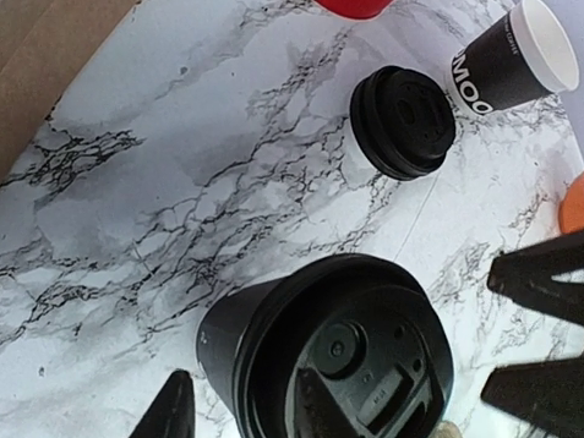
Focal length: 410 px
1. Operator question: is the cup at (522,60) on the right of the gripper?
yes
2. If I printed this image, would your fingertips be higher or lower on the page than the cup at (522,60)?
lower
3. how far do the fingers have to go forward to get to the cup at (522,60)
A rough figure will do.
about 22 cm
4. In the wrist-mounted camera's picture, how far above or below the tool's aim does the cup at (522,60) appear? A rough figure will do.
6 cm up
